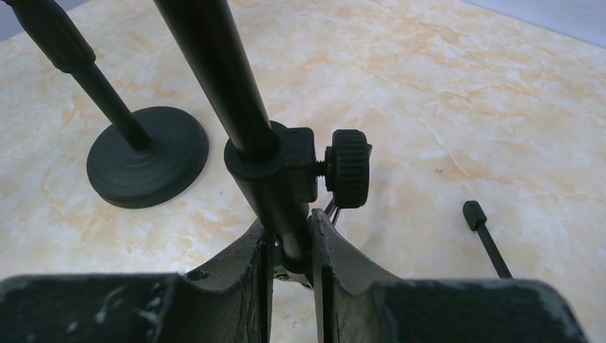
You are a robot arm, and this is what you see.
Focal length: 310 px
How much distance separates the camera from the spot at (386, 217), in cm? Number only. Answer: 24.9
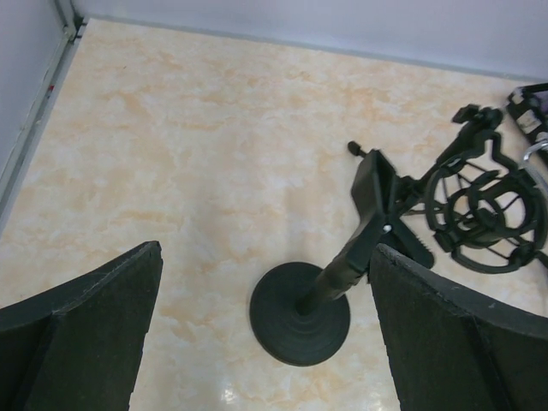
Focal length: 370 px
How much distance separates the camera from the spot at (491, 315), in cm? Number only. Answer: 7.9
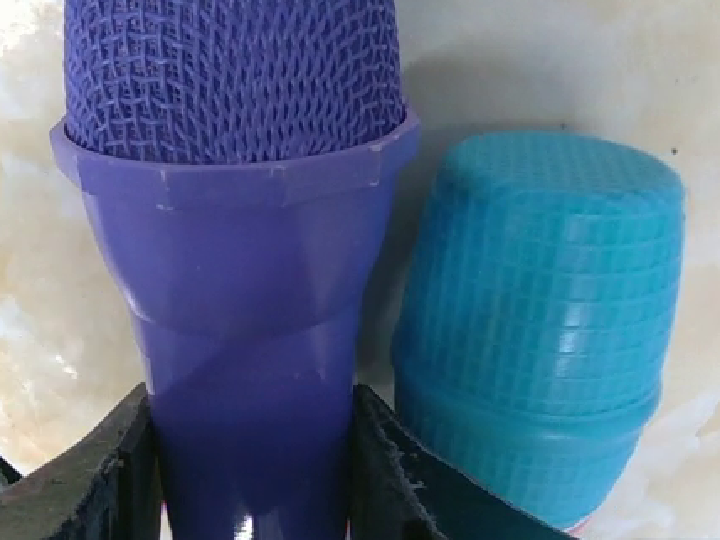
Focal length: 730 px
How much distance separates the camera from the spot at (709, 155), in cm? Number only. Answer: 15.2
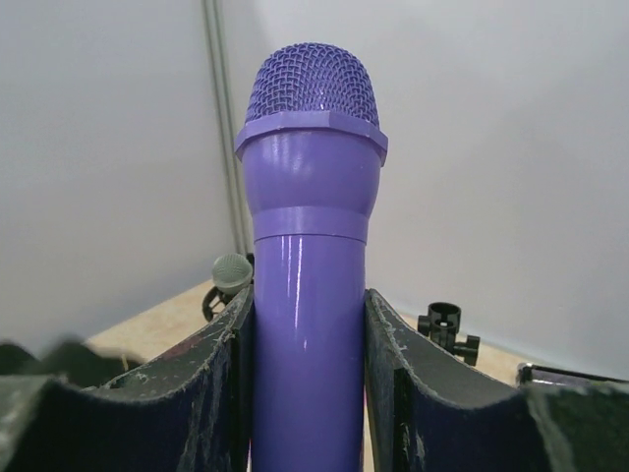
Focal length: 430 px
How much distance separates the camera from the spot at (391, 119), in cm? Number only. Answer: 73.1
